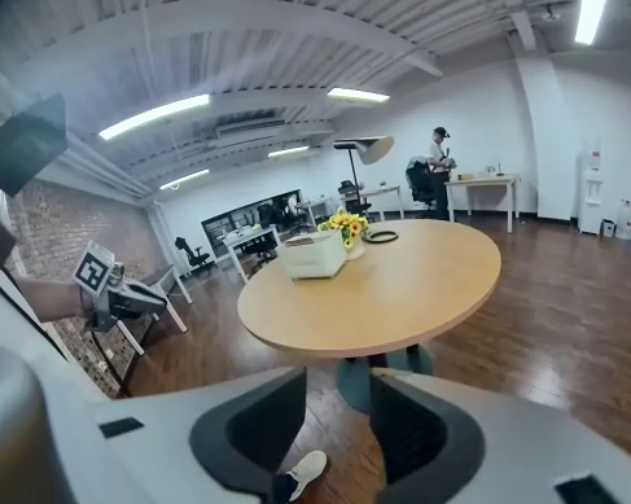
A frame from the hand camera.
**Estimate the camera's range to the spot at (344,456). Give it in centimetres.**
Close to 59.1 centimeters.

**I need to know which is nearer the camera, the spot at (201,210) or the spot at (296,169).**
It looks like the spot at (201,210) is nearer.

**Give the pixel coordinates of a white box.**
(312,254)

